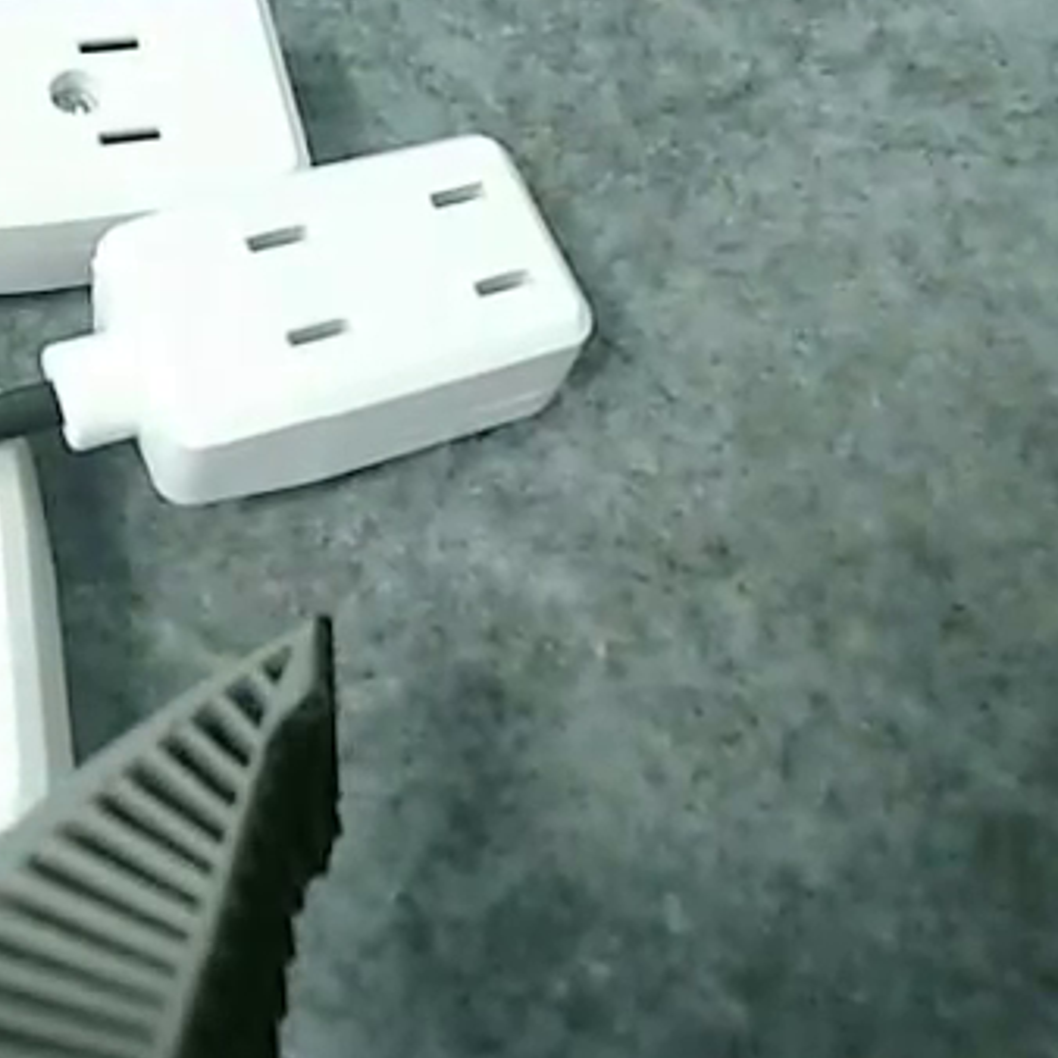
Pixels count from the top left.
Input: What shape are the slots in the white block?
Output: Narrow rectangles
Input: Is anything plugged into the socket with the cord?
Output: No, its slots are empty.
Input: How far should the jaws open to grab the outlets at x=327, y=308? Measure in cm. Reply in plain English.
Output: Looks like 3.4cm.
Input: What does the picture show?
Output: White electrical sockets lie on a mottled grey surface, with a ribbed dark gripper finger reaching in from the lower left.
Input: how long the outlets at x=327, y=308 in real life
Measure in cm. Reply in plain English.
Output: 5.7cm end to end.
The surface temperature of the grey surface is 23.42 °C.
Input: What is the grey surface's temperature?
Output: 23.42 °C
